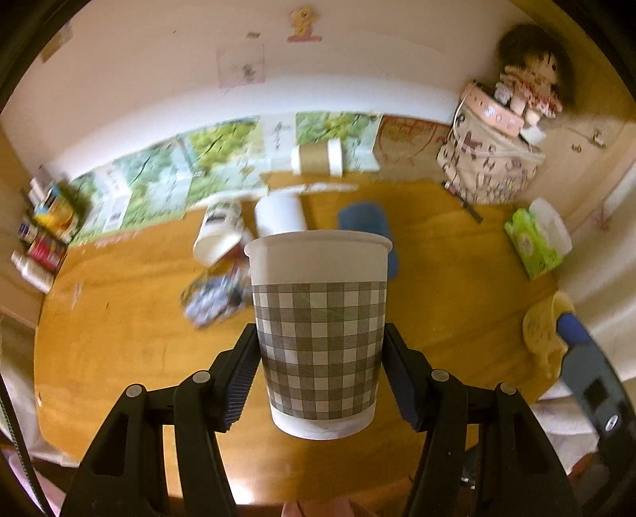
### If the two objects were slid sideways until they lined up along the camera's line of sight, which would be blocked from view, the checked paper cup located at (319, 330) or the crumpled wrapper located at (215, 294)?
The crumpled wrapper

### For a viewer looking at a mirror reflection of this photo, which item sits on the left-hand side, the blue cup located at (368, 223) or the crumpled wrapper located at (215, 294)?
The blue cup

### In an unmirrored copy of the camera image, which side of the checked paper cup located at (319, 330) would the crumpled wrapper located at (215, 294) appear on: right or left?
Left

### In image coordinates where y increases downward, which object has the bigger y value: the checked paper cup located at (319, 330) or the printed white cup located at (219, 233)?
The checked paper cup

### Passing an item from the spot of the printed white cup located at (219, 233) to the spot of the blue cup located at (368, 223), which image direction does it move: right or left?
Right

